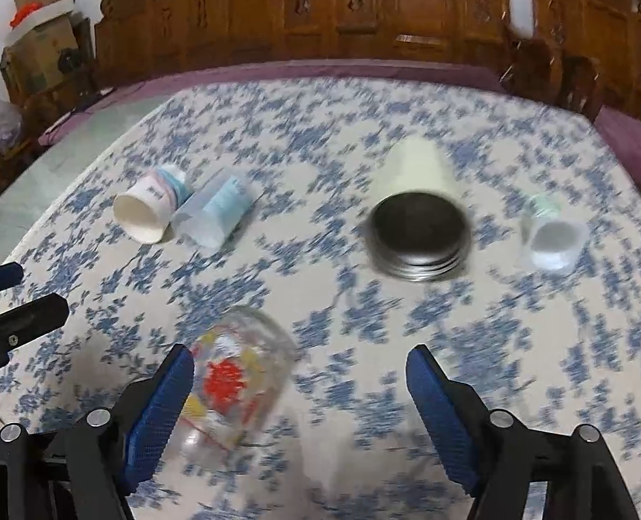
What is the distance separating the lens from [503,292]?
0.885 ft

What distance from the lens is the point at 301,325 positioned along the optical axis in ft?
0.880

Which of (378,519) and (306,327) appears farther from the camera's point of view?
(306,327)

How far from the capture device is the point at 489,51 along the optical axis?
38.27 inches

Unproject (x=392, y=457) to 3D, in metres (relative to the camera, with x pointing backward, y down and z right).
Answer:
(-0.191, 0.130, 0.050)

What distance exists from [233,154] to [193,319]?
278mm

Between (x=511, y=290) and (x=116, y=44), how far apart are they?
2.094 m

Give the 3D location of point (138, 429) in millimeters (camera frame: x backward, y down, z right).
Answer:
(-71, 45, -47)

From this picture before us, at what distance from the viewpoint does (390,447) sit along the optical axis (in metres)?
0.196

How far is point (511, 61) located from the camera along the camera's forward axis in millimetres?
881

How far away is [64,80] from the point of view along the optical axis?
1.265m

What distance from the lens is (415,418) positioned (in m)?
0.208

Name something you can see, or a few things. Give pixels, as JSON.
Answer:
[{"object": "glass cup", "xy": [231, 382]}]

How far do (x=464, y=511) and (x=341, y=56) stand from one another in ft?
4.609

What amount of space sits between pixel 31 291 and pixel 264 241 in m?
0.323

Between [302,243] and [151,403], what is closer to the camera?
[151,403]

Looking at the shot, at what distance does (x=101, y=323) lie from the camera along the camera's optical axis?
0.279 metres

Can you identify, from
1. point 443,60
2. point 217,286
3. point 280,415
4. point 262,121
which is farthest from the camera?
point 443,60
